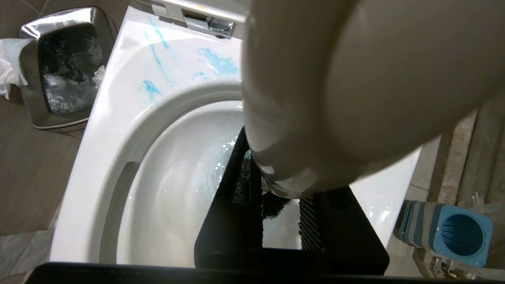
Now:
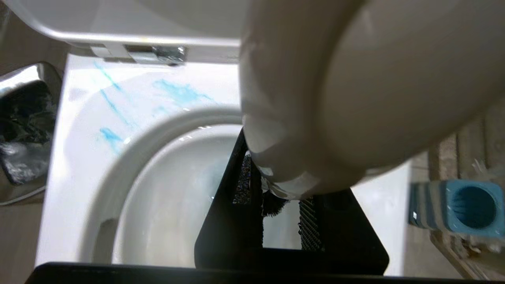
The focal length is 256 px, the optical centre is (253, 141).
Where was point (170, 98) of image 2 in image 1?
[210, 67]
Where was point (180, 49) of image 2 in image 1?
[230, 24]
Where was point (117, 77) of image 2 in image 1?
[168, 36]
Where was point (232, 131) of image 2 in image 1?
hidden
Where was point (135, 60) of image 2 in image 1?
[187, 25]
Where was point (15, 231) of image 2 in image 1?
[39, 155]
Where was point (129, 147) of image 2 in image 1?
[166, 102]
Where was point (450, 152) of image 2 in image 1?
[454, 180]
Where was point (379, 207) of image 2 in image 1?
[373, 206]
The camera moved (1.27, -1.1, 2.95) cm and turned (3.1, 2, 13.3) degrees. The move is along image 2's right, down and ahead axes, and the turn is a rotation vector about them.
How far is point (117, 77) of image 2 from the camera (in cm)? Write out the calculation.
Match in image 1: (168, 36)
Lens distortion: small
Without the rotation = (168, 36) rotated by (-3.1, -2, -13.3) degrees = (139, 73)
Shift in x = 139 - 117 = 22 px
Pixels from centre = 139 - 253 = -114 px
Depth = (focal length · move right - pixels from centre · move ahead) / shift = (256 · 1.27 - (-114) · 2.95) / 22 = (325.12 - (-336.3)) / 22 = 661.42 / 22 = 30.1 cm
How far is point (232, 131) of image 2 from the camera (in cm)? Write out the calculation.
Match in image 1: hidden, so can't triangulate
Estimated depth ≈ 35.4 cm
